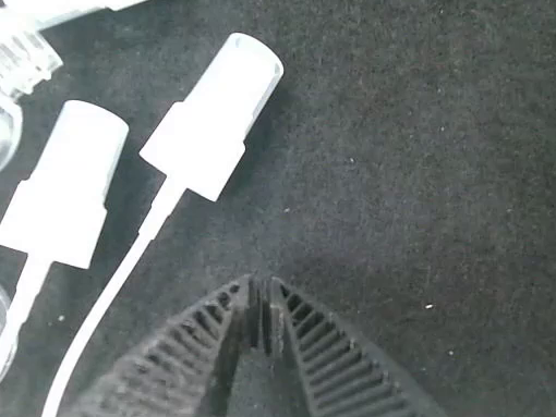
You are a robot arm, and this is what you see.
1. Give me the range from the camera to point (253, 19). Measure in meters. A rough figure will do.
0.15 meters
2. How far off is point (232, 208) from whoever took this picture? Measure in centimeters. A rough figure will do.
14 centimeters
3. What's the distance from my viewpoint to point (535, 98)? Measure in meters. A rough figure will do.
0.14 meters
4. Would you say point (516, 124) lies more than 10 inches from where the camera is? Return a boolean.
false
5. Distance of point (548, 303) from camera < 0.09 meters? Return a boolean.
false
